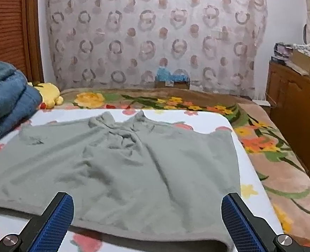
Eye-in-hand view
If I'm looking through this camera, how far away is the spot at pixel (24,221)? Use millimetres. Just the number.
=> 205
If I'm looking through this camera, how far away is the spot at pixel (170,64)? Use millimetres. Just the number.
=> 2170
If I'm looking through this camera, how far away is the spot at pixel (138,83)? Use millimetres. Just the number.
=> 2283
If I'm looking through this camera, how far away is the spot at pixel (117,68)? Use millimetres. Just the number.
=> 2245
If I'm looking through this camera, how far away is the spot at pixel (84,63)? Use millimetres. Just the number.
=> 2270
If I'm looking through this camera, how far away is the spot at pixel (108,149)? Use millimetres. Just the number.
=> 356
